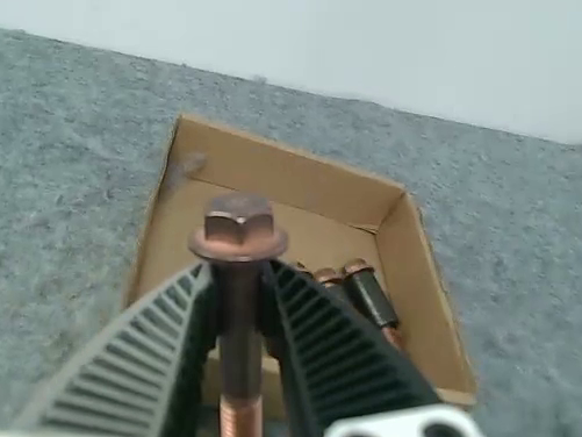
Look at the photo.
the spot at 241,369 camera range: 0.129 m
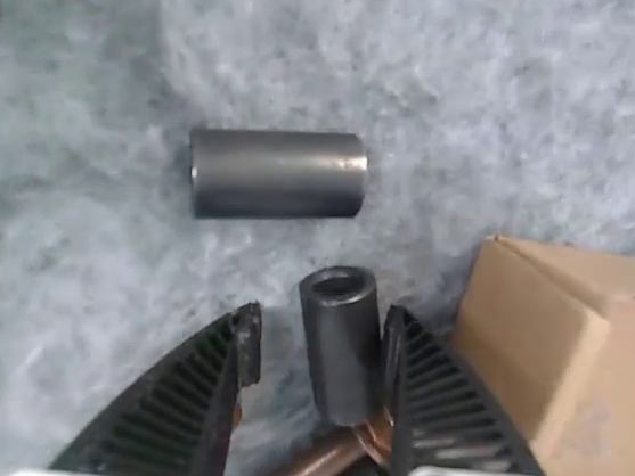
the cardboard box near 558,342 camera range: 0.117 m
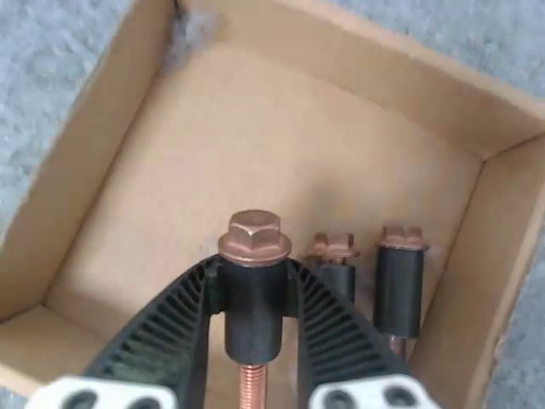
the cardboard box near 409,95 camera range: 0.169 m
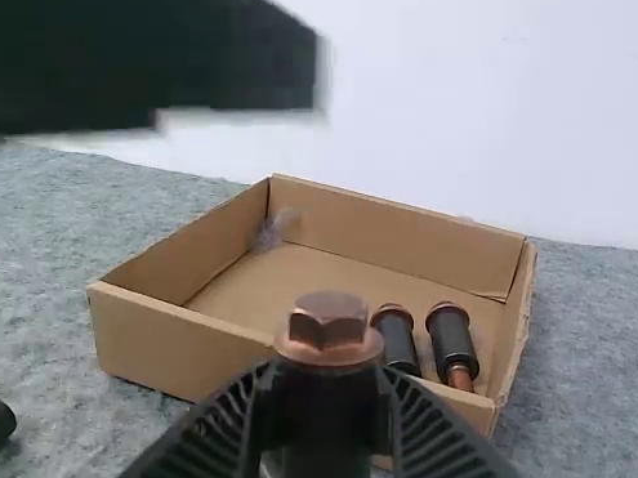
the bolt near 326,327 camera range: 0.109 m
